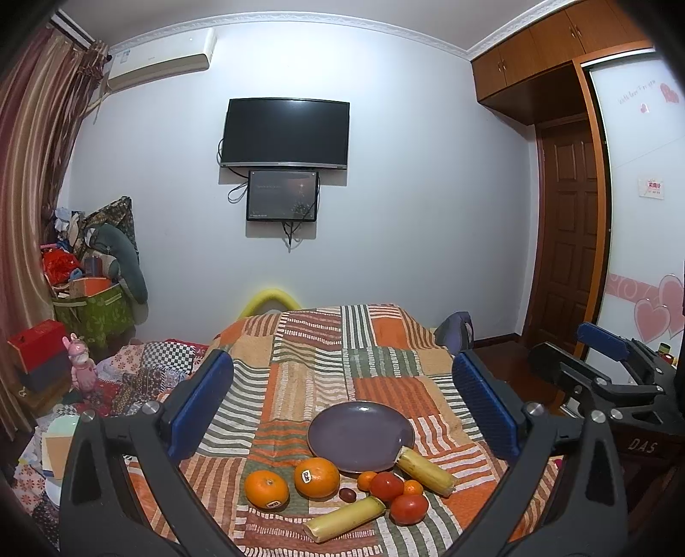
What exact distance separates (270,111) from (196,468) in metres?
1.58

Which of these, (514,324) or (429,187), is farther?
(514,324)

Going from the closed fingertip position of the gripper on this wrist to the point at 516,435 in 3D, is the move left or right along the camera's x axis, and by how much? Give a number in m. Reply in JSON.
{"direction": "right", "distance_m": 0.057}

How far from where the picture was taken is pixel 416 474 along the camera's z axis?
298 millimetres

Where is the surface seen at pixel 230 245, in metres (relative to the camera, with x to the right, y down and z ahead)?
(-0.657, -0.178, 1.425)

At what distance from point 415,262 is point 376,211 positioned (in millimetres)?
422

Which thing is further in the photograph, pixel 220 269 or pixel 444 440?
pixel 220 269

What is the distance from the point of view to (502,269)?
6.132 feet

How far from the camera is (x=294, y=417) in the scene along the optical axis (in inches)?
17.94

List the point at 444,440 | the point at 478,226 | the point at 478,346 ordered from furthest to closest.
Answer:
the point at 478,346, the point at 478,226, the point at 444,440

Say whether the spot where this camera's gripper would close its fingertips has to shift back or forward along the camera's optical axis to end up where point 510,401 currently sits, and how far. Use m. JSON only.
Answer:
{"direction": "back", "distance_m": 0.057}

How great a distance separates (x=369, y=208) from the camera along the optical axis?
154.9 centimetres

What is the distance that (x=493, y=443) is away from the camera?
0.231 feet

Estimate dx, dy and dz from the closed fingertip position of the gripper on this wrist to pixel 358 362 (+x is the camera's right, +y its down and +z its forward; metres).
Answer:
(0.041, 0.201, 0.566)

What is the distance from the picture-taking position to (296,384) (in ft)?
1.85

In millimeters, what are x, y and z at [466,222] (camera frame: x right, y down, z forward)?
(875, -386, 1707)

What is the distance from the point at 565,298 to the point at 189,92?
10.024 feet

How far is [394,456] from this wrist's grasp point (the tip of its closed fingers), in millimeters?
367

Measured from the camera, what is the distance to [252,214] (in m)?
1.34

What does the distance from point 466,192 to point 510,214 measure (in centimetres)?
51.0

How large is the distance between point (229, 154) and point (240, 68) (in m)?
0.64

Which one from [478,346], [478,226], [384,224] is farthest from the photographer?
[478,346]

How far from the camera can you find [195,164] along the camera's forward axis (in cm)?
127.9

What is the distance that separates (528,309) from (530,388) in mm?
810

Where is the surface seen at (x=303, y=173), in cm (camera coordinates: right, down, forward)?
(-22.0, -56.1, 135.4)

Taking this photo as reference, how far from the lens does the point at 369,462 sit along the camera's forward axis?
1.160ft

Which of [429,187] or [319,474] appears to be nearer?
[319,474]
